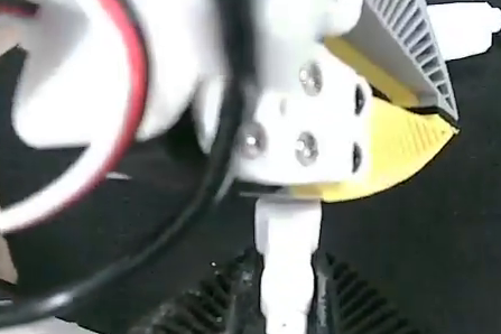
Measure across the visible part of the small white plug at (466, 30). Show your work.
Real size ≈ 2.1 cm
Edge pixels: (464, 2), (469, 54)
Apparent size = √((469 - 464)² + (54 - 2)²) = 52 px
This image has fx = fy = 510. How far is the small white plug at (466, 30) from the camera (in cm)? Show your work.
Distance = focal length · real size / apparent size = 510 · 2.1 / 52 = 20.6 cm
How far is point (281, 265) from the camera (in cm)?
12.1
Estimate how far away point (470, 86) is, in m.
0.234
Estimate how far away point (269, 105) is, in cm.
8.8
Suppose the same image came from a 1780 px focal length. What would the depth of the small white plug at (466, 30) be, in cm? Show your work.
Distance = focal length · real size / apparent size = 1780 · 2.1 / 52 = 71.9 cm
